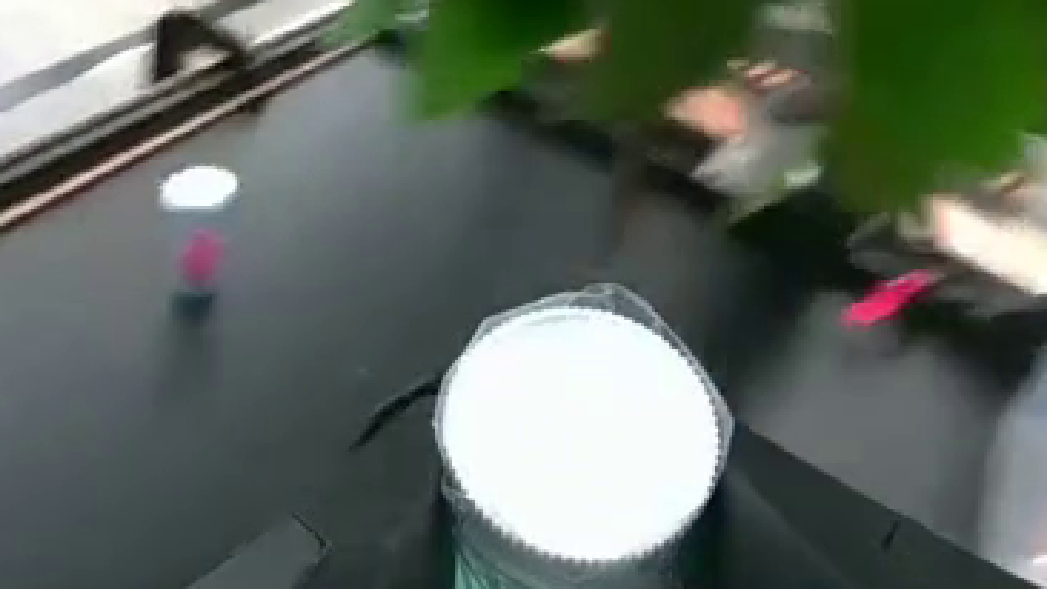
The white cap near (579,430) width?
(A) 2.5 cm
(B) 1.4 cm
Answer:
(A) 2.5 cm
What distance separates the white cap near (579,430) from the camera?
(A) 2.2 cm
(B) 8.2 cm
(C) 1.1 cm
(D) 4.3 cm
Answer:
(B) 8.2 cm
